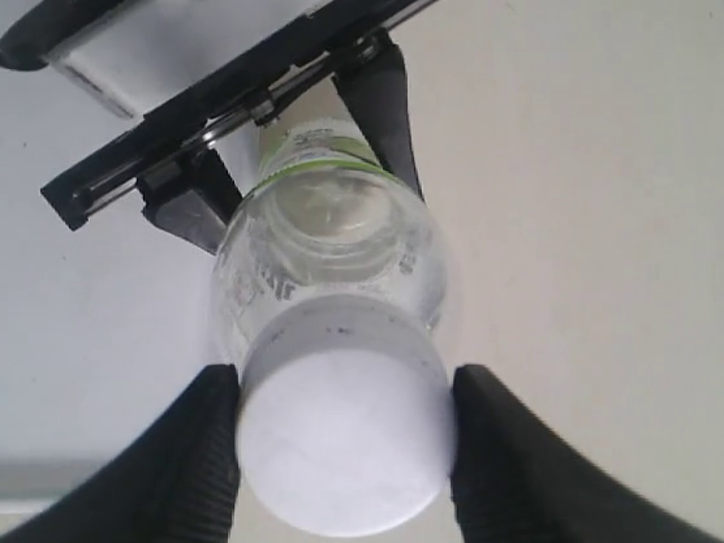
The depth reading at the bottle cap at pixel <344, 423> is 10 cm.
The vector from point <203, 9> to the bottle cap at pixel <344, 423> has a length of 9 cm.
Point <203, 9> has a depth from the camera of 14 cm.
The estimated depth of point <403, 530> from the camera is 7 cm.
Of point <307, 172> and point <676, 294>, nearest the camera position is point <307, 172>.
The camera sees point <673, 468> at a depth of 41 cm.
